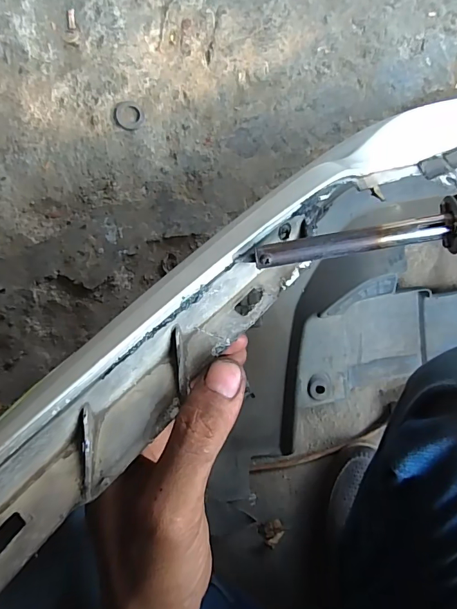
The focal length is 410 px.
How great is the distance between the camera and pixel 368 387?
0.642 meters

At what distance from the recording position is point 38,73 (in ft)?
2.132

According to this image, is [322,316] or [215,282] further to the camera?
[322,316]

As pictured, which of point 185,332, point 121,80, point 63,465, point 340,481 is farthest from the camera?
point 121,80

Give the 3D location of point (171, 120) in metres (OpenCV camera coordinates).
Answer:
(-0.090, -0.290, 0.649)

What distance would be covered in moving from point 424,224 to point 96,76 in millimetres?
637

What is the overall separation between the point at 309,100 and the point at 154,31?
272 millimetres

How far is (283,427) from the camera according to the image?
62.8 cm

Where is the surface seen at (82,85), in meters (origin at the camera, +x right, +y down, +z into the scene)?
(-0.229, -0.343, 0.644)

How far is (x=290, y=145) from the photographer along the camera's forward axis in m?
0.641

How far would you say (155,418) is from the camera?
179 millimetres

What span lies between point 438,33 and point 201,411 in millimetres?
768

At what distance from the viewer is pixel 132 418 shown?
0.585 ft

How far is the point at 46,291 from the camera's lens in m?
0.627

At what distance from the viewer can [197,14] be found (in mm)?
662

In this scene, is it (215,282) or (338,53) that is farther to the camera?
(338,53)

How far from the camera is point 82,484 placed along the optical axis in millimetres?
165

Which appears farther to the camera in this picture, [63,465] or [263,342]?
[263,342]

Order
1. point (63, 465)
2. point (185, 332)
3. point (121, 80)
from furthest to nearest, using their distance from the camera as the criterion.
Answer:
1. point (121, 80)
2. point (185, 332)
3. point (63, 465)

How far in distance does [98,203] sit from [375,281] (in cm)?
42.9

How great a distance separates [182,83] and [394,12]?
359mm

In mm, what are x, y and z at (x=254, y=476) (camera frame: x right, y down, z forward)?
(40, 262, 626)

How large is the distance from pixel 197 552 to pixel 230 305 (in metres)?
0.109
